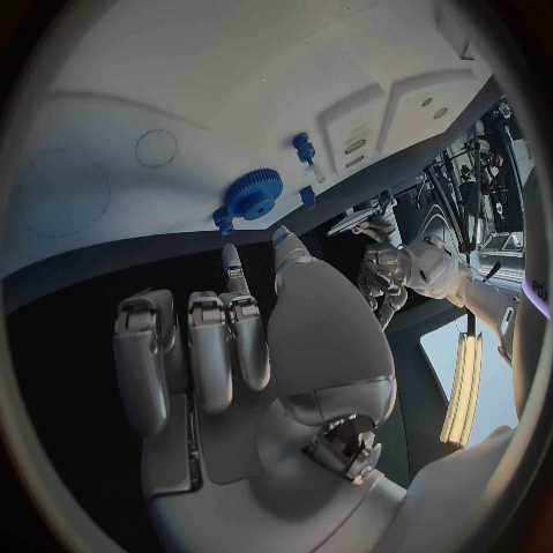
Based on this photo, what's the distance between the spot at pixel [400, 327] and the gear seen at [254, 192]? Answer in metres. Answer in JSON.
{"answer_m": 2.875}
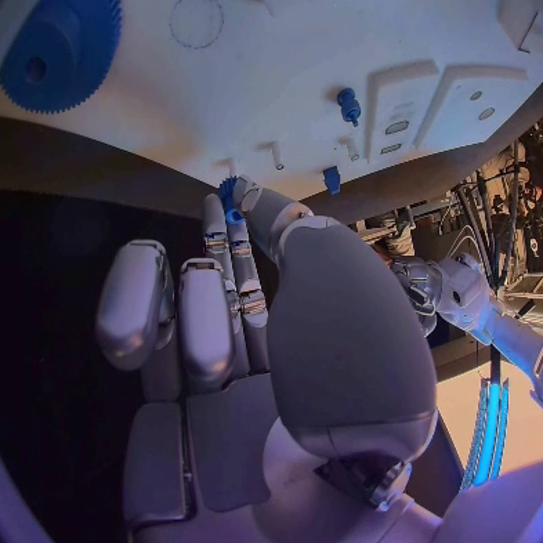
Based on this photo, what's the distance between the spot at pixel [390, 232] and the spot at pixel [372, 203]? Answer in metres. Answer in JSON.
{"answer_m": 1.292}
